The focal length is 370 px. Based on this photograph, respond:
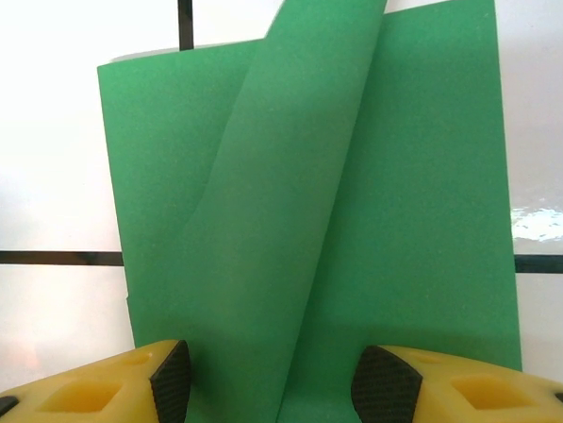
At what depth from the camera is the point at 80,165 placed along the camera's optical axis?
94 mm

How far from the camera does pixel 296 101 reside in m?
0.08

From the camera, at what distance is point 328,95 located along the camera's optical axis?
7.6 centimetres

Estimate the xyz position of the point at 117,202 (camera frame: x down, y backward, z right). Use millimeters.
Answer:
(-2, -92, -41)

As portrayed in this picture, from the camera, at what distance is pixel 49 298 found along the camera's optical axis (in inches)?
3.86

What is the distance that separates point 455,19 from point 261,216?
0.182 ft

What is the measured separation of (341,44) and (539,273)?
0.06 metres

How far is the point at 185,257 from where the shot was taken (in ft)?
0.28

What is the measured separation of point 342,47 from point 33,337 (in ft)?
0.36

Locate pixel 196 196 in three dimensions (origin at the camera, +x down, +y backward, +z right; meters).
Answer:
(-0.003, -0.085, -0.019)

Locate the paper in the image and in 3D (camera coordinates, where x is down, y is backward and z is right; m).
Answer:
[417, 197], at (-0.003, -0.076, 0.027)

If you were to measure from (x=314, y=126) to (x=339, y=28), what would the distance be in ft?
0.07

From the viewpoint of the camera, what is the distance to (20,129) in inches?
3.81

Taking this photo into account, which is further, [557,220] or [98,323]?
[98,323]

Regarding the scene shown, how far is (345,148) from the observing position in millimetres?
77

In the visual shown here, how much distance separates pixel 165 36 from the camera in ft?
0.29
